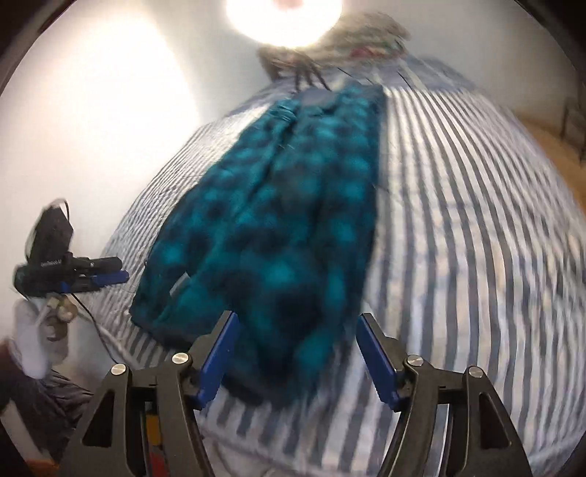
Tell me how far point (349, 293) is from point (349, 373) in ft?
0.205

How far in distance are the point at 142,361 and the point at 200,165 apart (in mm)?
416

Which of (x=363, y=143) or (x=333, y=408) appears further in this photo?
(x=363, y=143)

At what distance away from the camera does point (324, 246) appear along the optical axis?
0.196 m

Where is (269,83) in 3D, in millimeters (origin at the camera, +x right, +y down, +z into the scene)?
(-134, -1001, 1023)

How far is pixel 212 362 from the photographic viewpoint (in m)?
0.076

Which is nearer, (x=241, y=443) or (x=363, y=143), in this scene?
(x=241, y=443)

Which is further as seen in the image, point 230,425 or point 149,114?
point 149,114

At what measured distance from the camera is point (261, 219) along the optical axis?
0.724ft

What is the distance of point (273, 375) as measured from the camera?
150 millimetres

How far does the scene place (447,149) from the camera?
24.2cm

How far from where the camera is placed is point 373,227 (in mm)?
206

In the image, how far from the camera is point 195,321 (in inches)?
7.11

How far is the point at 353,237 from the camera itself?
0.192 metres

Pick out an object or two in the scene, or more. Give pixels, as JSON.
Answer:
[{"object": "fleece", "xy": [271, 228]}]

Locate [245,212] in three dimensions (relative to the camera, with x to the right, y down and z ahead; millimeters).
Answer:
(-50, -47, 234)

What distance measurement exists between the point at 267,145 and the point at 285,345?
29.2 cm

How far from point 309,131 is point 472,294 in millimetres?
316
